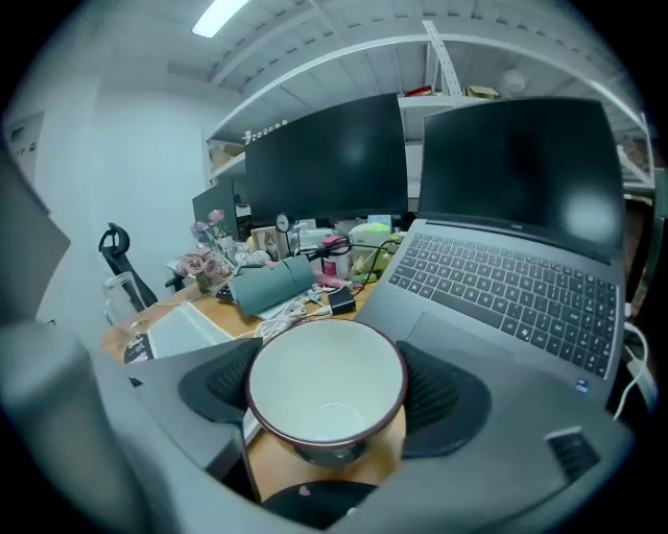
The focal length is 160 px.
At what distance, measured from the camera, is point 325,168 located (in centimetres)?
44.0

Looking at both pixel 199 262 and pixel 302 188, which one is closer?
pixel 199 262

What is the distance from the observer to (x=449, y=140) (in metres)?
0.202

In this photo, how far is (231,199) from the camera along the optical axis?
755mm

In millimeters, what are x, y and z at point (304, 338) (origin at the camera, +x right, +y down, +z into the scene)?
(-15, 42, 82)

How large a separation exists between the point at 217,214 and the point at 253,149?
0.305 meters

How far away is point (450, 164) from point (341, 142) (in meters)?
0.311

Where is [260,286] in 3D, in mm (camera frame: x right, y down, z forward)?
(-147, 49, 312)

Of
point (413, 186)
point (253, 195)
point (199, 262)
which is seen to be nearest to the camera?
point (199, 262)

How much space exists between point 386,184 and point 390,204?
0.190 feet

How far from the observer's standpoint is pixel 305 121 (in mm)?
409

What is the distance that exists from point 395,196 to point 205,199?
1.181 m

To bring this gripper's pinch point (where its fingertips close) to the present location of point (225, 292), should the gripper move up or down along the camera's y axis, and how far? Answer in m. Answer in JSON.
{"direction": "down", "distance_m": 0.029}

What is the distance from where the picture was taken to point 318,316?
0.307m

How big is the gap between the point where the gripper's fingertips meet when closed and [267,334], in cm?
18.1

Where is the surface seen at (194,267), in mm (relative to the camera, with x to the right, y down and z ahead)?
(-404, 13, 382)

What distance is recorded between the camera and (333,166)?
42.9 cm

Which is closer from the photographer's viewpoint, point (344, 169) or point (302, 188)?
point (344, 169)

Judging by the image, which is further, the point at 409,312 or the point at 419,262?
the point at 419,262

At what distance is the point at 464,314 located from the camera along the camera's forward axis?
147 mm

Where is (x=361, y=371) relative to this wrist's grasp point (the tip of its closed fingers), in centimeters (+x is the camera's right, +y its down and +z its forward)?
(2.2, 0.0, -3.9)

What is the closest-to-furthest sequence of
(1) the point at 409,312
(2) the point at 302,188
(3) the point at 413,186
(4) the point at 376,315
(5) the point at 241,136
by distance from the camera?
(1) the point at 409,312
(4) the point at 376,315
(2) the point at 302,188
(3) the point at 413,186
(5) the point at 241,136

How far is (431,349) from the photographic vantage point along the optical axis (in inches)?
5.97

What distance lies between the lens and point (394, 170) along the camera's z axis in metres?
0.364

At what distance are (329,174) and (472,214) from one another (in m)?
0.389

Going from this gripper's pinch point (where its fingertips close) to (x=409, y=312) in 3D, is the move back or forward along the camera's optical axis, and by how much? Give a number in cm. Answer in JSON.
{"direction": "forward", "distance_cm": 9.0}

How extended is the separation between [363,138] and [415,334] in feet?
1.569
